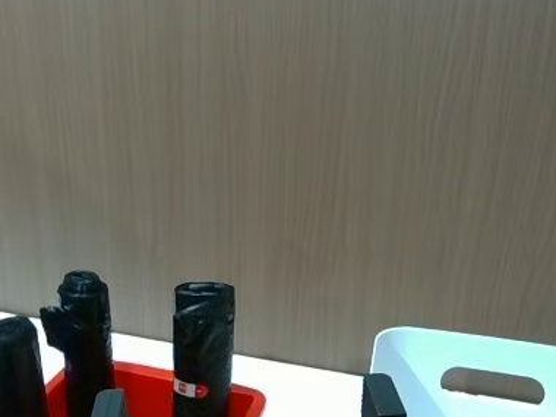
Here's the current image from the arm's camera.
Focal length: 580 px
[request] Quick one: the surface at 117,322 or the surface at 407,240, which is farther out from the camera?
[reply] It would be the surface at 117,322.
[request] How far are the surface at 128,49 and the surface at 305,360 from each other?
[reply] About 38 cm apart.
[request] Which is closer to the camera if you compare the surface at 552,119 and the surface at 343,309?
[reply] Pretty sure it's the surface at 552,119.
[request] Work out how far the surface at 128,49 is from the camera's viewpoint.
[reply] Its depth is about 58 cm.
